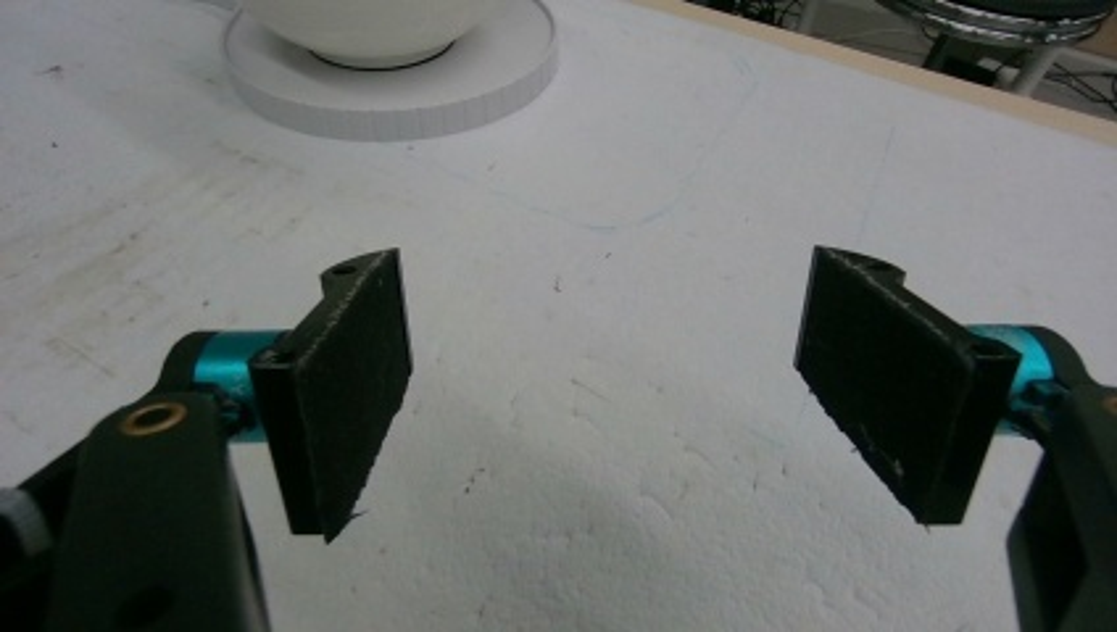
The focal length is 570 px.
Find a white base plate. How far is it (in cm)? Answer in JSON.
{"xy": [433, 98], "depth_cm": 25.1}
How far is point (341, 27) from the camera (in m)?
0.23
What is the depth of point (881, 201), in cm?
23.8
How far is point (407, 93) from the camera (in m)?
0.25
